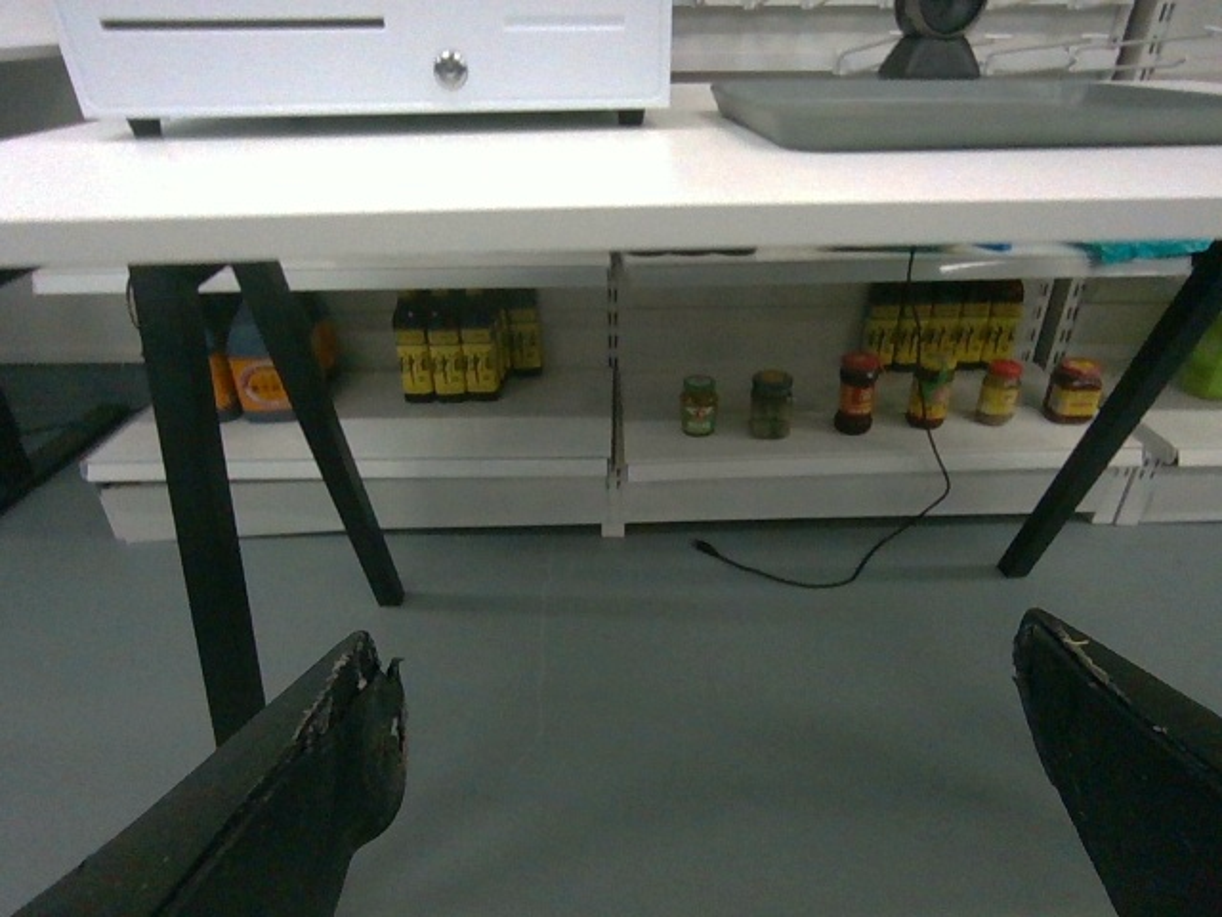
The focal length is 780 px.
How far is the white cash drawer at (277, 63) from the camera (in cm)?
50.9
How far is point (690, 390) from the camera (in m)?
1.356
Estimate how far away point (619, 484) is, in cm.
133.2
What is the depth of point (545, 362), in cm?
163.2
